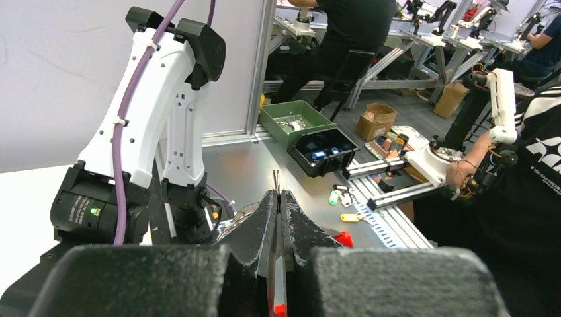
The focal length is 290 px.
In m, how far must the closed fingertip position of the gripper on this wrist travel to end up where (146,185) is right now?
0.22

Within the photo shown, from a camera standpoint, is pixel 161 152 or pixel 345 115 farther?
pixel 345 115

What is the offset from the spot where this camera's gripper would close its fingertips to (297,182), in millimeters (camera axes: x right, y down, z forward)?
(38, 41, 653)

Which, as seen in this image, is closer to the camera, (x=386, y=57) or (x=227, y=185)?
(x=227, y=185)

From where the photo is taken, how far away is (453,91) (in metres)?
3.41

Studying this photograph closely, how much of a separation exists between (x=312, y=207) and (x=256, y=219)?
2.150 feet

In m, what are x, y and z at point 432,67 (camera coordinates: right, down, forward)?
(1.961, -1.242, 3.762)

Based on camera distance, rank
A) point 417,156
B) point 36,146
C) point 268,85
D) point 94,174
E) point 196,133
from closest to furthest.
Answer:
point 94,174 < point 196,133 < point 36,146 < point 417,156 < point 268,85

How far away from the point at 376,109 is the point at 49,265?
2.78m

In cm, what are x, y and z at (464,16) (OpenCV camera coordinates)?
(191.7, -154.9, 301.3)

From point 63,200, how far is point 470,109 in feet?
2.99

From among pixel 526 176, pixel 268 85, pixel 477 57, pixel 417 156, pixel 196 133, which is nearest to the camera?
pixel 196 133

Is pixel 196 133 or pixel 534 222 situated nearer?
pixel 196 133

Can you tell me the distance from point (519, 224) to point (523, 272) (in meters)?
0.15

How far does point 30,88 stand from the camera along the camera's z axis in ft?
2.00

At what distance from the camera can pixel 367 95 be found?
350.1 centimetres

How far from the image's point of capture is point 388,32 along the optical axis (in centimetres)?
175.5

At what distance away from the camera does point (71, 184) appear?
288mm

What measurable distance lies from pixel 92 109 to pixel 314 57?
5.038 ft

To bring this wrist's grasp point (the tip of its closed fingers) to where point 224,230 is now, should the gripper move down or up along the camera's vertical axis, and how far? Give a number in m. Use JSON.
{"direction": "down", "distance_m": 0.132}

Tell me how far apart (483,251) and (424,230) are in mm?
171

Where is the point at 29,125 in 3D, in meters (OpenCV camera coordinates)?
(-0.586, -0.084, 0.651)

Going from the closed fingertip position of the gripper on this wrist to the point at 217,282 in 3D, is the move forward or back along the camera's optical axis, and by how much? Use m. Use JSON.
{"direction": "back", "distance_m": 0.118}

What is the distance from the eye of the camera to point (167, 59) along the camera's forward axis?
0.32 meters

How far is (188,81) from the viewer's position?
1.240 feet

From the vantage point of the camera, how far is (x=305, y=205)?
74.1cm

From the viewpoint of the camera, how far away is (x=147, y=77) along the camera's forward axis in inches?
12.41
